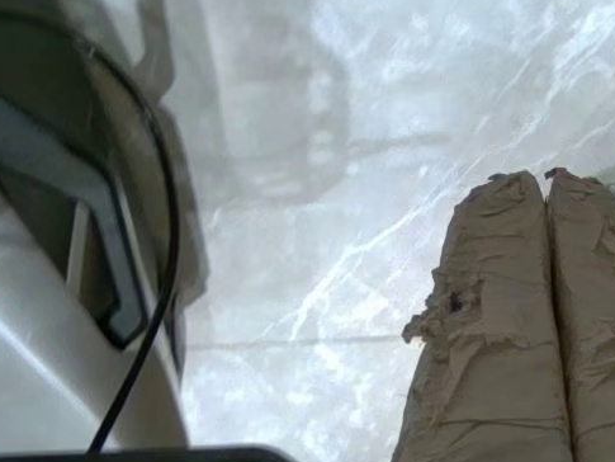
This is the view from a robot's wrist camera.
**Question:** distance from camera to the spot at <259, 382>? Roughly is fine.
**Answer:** 99 cm

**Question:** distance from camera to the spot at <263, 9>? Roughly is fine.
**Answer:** 63 cm

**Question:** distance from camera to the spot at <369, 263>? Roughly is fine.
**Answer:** 85 cm

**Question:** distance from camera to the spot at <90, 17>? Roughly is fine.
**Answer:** 63 cm

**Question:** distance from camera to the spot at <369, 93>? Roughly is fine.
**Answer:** 68 cm

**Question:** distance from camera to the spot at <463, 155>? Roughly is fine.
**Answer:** 74 cm

